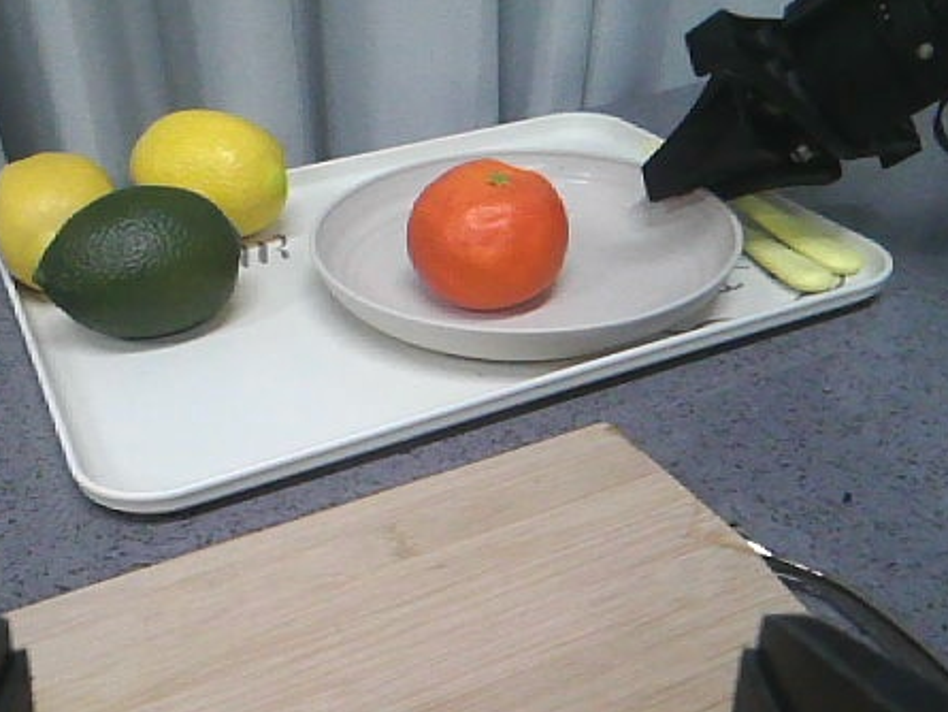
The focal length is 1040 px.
(1) How about the orange at pixel (x=491, y=222), does it exceed 9.8cm across?
Solution: No.
(2) Hey, which is nearer the camera, the plate at pixel (x=646, y=265) or the tray at pixel (x=290, y=389)?
Solution: tray
(3) How far is the orange at pixel (x=491, y=222) from me, looking through this camera? (Unit: cm) Number only.
Solution: 43.9
